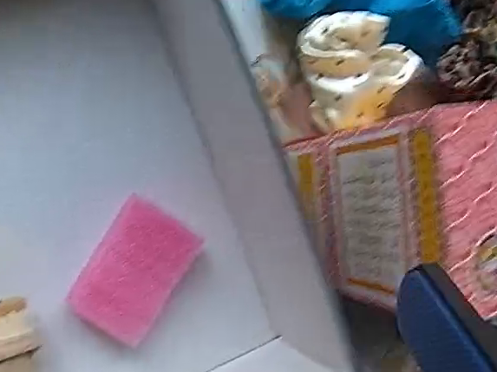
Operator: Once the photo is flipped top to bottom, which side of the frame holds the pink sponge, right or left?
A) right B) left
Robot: B) left
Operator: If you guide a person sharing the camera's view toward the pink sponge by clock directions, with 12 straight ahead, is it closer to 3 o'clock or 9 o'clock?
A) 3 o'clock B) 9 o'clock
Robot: B) 9 o'clock
